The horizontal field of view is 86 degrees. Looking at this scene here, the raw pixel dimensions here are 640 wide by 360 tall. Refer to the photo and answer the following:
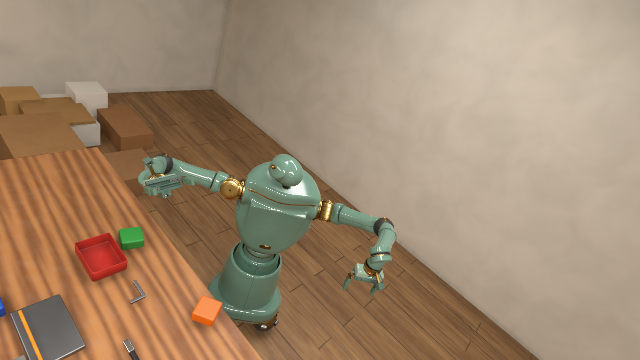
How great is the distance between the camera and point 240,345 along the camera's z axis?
131.9 cm

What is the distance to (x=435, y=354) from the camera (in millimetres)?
2574

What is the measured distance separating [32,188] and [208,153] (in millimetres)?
2118

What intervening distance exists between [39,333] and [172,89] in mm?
3944

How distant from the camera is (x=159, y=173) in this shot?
1.213 metres

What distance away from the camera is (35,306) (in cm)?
116.9

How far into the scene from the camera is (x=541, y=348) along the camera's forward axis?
2857 mm

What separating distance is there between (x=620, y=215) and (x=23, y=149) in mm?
4098

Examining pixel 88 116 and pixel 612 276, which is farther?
pixel 88 116

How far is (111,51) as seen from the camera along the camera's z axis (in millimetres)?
3722

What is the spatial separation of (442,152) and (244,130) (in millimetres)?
2448

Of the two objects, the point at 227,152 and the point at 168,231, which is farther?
the point at 227,152

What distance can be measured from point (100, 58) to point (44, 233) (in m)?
2.997

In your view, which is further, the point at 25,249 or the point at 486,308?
the point at 486,308

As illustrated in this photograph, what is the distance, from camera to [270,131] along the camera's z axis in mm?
4389

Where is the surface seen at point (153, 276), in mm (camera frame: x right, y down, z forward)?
(-694, 402, 1427)

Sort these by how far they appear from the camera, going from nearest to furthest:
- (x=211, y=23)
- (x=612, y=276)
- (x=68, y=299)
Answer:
(x=68, y=299), (x=612, y=276), (x=211, y=23)

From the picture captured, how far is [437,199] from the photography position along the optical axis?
3148 millimetres

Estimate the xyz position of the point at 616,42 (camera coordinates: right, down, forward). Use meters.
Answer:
(1.864, -0.864, 2.152)

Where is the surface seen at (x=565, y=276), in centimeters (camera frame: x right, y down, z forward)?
(188.2, 74.0, 262.5)

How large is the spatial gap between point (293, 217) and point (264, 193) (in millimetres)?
187

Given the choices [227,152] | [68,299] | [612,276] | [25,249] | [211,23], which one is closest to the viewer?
[68,299]

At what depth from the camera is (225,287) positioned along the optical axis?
6.627 feet
